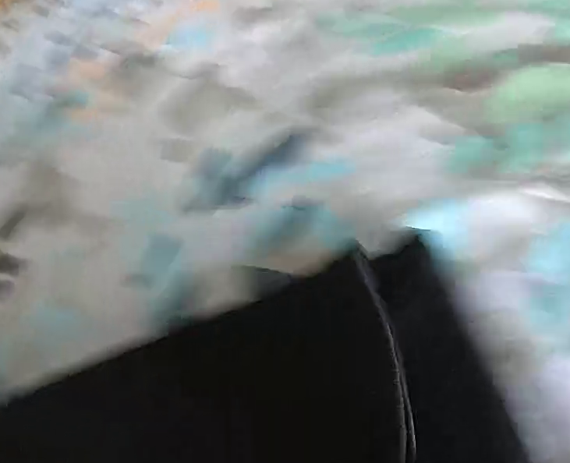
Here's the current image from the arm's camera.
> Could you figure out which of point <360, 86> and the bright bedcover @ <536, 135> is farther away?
Point <360, 86>.
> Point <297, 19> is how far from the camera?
~31.9 centimeters.
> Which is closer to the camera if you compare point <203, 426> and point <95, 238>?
Point <203, 426>.
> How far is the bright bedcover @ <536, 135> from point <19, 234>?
~32.9 centimeters.
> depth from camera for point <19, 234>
~31.5 centimeters.
